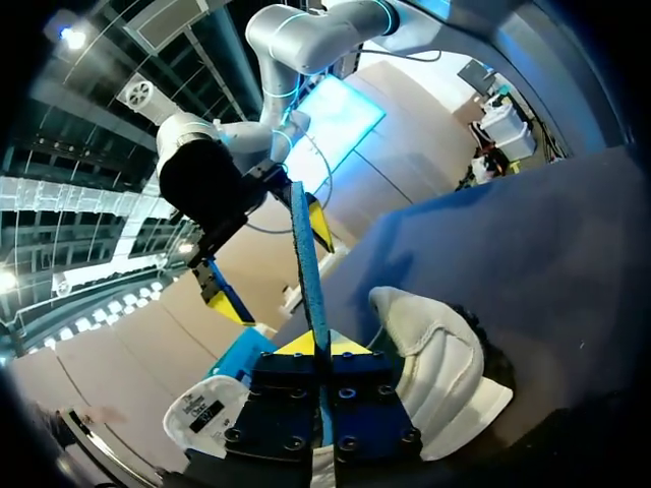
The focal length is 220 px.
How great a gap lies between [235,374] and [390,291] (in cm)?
45.4

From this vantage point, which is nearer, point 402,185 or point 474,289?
point 474,289

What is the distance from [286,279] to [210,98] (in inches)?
172.98

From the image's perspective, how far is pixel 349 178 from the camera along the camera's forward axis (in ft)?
6.669

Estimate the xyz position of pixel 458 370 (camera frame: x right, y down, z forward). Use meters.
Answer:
(0.070, 0.064, 0.083)

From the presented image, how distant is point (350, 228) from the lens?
6.982 ft

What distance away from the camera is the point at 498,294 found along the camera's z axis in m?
0.156

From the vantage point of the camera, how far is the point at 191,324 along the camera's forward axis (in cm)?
200.8

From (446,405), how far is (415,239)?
1.343 feet

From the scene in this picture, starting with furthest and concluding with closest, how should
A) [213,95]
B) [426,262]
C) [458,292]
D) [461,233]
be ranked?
[213,95], [426,262], [461,233], [458,292]

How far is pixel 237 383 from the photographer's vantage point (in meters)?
0.128

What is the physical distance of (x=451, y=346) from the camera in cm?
8.9

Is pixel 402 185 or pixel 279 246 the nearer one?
pixel 402 185

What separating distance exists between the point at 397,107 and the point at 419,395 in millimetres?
2635

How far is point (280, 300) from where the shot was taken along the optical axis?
2319mm

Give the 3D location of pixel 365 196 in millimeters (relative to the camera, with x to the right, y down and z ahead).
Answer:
(418, -520, 2073)

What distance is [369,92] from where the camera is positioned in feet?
6.277
